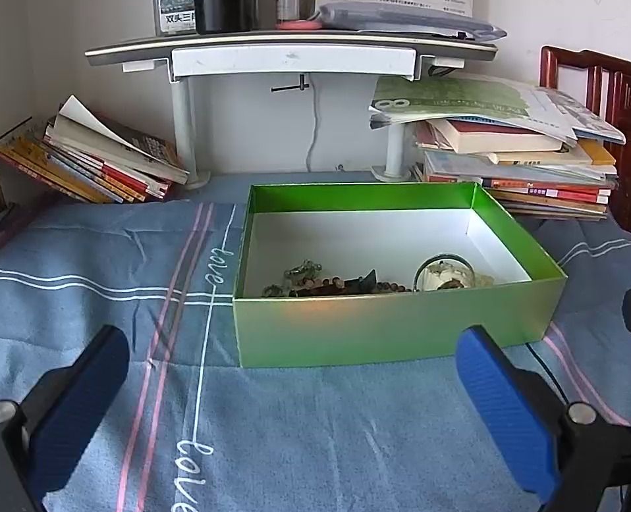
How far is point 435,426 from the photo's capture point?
0.873 feet

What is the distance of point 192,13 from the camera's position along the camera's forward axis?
41.4cm

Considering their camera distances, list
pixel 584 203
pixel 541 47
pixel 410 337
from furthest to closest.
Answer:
pixel 541 47, pixel 584 203, pixel 410 337

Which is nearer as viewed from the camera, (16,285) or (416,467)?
(416,467)

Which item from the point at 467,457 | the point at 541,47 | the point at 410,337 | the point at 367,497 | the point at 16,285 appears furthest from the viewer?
the point at 541,47

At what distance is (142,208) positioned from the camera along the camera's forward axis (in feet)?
1.700

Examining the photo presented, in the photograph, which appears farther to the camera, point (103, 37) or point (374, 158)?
point (374, 158)

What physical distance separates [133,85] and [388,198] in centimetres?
46.9

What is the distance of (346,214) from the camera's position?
1.509 feet

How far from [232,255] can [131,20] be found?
1.455 feet

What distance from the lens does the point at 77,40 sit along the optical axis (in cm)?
53.4

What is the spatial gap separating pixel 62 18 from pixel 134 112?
22.9cm

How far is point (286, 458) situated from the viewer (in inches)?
9.62

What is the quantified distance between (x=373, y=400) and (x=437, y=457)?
6.7 cm

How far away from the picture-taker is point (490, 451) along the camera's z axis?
0.242 metres

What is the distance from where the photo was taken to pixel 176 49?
1.101ft

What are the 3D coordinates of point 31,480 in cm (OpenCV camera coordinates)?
(-5.3, 4.5, 5.5)

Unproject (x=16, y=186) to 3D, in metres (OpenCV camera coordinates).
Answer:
(-0.483, -0.100, 0.518)

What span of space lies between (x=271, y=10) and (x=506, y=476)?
1.808ft

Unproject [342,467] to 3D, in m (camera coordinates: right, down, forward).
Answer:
(0.019, 0.139, 0.240)

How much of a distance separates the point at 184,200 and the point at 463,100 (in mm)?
415

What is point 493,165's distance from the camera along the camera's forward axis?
472 mm
